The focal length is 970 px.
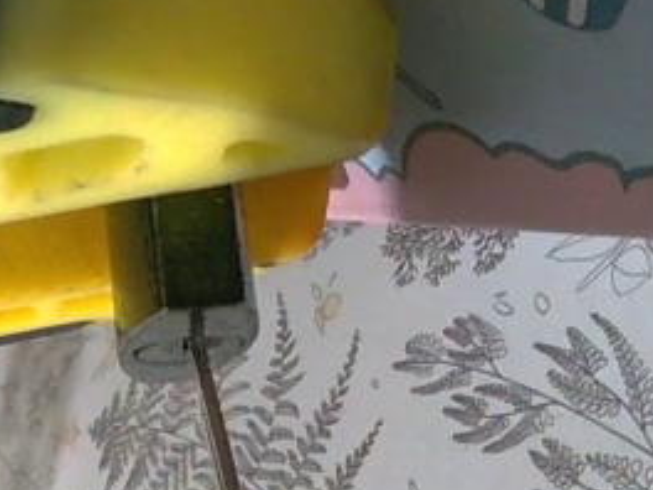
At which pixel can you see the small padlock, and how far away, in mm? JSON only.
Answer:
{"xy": [186, 275], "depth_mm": 78}

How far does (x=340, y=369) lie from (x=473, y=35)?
0.539 feet

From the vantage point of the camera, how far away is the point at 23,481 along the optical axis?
0.377 meters

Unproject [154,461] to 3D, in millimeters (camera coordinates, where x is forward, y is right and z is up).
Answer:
(299, -54, -68)

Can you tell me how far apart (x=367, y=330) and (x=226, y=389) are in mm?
61

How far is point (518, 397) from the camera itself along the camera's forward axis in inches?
7.66

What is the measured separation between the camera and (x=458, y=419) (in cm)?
20.5

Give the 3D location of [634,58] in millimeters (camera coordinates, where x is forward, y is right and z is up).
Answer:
(81, 25, 15)

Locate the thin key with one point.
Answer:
(226,466)

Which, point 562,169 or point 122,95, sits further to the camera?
point 562,169

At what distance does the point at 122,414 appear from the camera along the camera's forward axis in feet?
1.082

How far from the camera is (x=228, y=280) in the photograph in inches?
3.10

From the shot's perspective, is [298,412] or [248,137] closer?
[248,137]

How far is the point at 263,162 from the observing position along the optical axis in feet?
0.251

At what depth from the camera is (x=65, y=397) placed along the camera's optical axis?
376mm

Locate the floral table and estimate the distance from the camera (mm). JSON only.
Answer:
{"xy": [644, 466], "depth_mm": 167}

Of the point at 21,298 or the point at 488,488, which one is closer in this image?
the point at 21,298

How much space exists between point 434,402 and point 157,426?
12.4cm

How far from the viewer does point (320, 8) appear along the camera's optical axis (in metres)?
0.076
